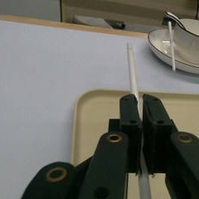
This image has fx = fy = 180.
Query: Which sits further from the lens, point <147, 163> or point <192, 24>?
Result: Point <192, 24> lies farther out.
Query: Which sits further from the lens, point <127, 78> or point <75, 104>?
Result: Point <127, 78> lies farther out.
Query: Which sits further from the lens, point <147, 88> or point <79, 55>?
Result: Point <79, 55> lies farther out.
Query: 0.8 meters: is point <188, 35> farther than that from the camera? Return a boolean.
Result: False
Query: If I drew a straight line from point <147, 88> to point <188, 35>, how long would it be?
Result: Roughly 0.13 meters in a straight line.
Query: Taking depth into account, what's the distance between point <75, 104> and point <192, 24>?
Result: 0.32 meters
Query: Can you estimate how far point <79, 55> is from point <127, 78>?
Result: roughly 0.10 meters
